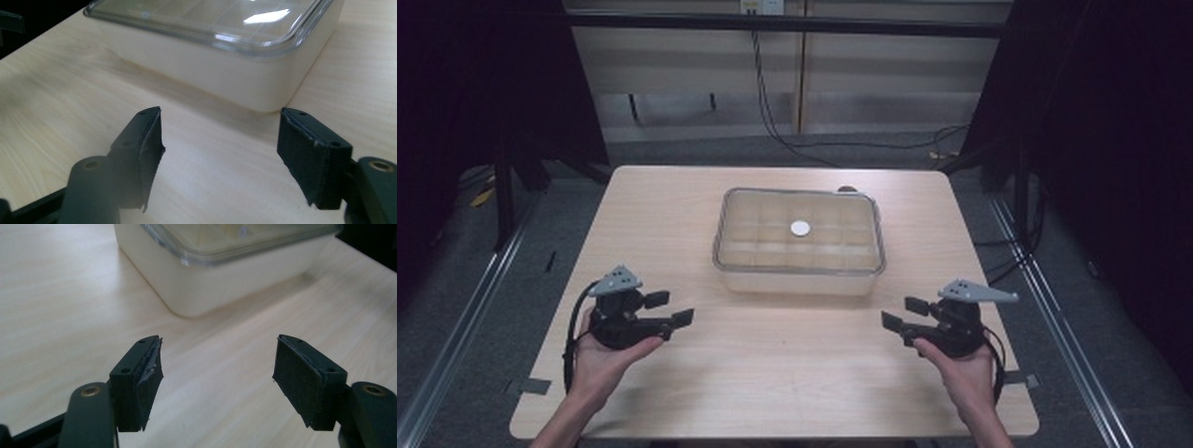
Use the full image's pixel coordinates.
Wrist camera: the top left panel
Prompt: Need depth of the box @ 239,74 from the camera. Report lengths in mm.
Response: approximately 189 millimeters

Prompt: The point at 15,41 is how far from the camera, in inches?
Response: approximately 21.1 inches

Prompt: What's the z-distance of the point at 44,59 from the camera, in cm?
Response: approximately 42.9 centimeters

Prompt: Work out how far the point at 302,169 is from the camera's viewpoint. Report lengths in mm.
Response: approximately 83 millimeters

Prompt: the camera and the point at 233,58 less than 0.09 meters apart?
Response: no

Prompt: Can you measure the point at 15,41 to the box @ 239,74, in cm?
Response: approximately 61.3 centimeters

